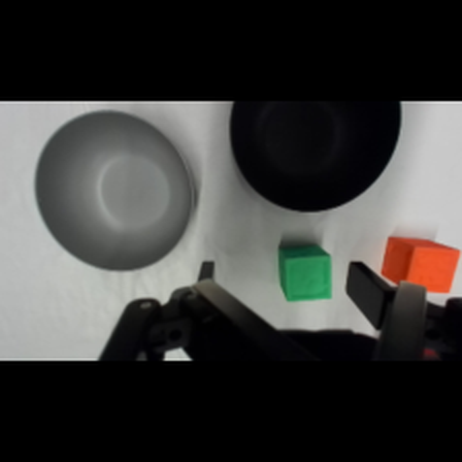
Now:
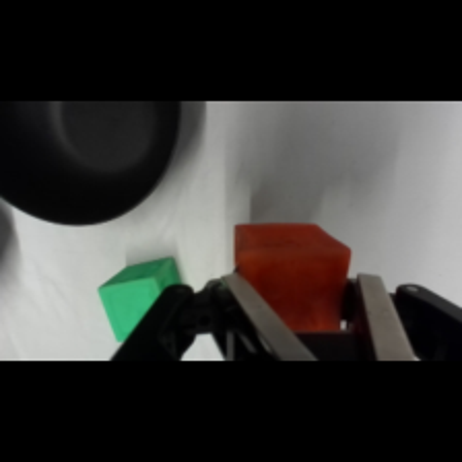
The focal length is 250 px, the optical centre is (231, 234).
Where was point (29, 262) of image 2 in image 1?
[199, 235]
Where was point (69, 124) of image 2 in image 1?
[268, 135]
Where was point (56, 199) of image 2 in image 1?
[269, 190]
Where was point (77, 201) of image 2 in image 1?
[280, 193]
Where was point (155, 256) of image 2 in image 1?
[304, 242]
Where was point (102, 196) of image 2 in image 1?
[293, 193]
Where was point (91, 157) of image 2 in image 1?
[278, 162]
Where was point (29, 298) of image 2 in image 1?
[189, 263]
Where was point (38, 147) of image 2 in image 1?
[250, 149]
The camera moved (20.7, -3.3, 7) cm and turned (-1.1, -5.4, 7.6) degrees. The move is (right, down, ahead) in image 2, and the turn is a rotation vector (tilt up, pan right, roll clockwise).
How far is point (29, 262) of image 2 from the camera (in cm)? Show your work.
In image 1: (199, 235)
Lens distortion: small
Without the rotation = (199, 235) rotated by (1.1, 5.4, -7.6) degrees = (223, 233)
Shift in x = 223 − 29 = 194 px
Pixels from centre = 223 − 231 = -8 px
Depth = (focal length × move right − pixels from centre × move ahead) ÷ shift = (250 × 20.7 − (-8) × 7) ÷ 194 = (5175 − (-56)) ÷ 194 = 5231 ÷ 194 = 27.0 cm
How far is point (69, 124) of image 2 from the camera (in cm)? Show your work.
In image 1: (268, 135)
Lens distortion: small
Without the rotation = (268, 135) rotated by (1.1, 5.4, -7.6) degrees = (279, 122)
Shift in x = 279 − 69 = 210 px
Pixels from centre = 279 − 231 = 48 px
Depth = (focal length × move right − pixels from centre × move ahead) ÷ shift = (250 × 20.7 − 48 × 7) ÷ 210 = (5175 − 336) ÷ 210 = 4839 ÷ 210 = 23.0 cm
